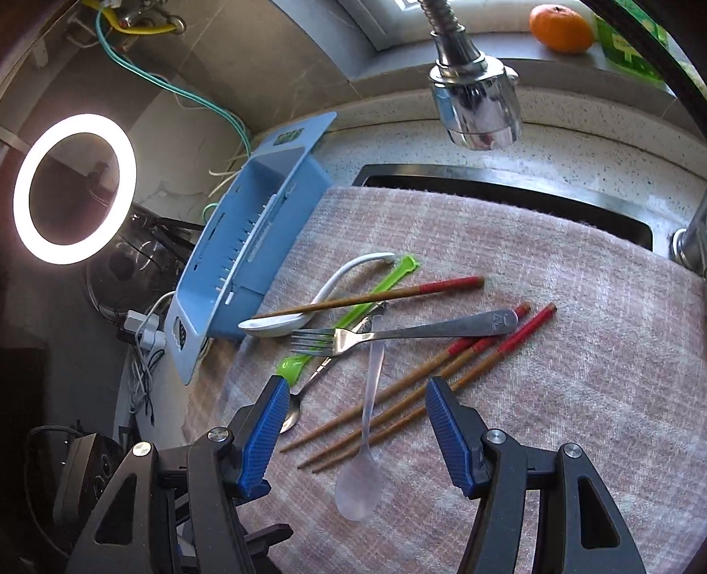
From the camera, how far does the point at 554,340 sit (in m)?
0.134

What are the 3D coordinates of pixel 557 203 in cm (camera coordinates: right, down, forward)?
(18.2, -7.9, 19.2)

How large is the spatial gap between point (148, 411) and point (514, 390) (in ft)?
2.476

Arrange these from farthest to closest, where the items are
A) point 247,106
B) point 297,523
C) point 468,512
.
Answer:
1. point 247,106
2. point 297,523
3. point 468,512

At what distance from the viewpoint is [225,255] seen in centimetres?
41.7

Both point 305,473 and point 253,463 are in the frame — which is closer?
point 253,463

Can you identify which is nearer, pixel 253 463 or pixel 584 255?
pixel 253 463

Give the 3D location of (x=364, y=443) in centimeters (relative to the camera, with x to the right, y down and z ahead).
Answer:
(0.8, 11.3, 17.8)

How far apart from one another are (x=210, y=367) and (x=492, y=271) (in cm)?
38.6

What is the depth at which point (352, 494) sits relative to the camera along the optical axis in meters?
0.164

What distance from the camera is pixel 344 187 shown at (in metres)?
0.304

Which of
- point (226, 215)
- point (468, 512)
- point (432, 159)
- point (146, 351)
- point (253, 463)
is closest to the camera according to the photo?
point (253, 463)

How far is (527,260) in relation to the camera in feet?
0.542

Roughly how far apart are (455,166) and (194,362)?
35.8cm

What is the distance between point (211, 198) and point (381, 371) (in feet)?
1.865

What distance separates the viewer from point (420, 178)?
0.954 feet

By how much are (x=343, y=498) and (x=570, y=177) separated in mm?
347

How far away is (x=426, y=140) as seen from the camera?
0.314 meters

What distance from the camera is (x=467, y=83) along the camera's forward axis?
100mm

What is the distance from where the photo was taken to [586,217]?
0.565 feet

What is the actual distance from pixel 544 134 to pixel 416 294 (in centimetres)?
24.7

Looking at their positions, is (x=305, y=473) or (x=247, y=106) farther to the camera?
(x=247, y=106)

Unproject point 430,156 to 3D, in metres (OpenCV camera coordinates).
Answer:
(0.090, -0.158, 0.298)
